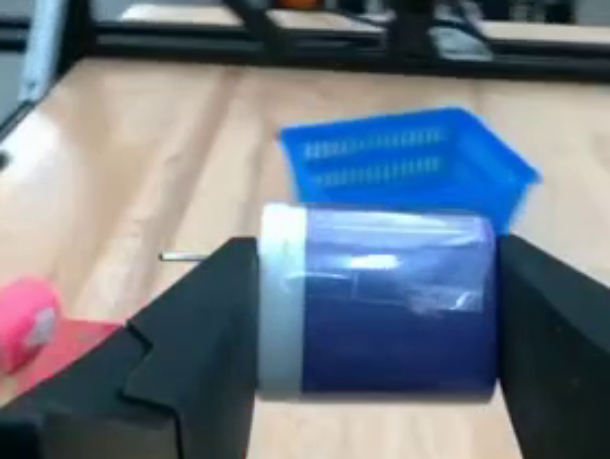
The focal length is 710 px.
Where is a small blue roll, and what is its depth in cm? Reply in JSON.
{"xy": [378, 290], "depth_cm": 9.4}
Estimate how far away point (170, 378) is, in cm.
6.3
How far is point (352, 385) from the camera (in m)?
0.10
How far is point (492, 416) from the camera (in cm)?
37.0
